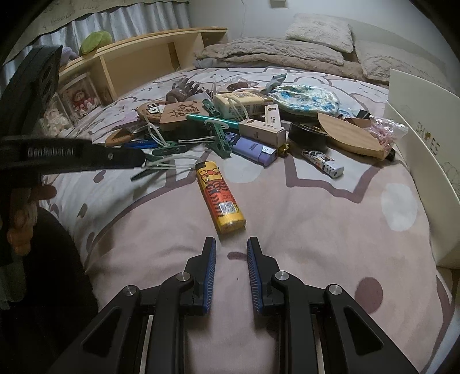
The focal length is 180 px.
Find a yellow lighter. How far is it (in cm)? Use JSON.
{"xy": [220, 198], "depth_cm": 13.7}
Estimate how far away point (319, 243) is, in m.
0.105
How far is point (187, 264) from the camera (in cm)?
9.0
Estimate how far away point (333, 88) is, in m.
0.375
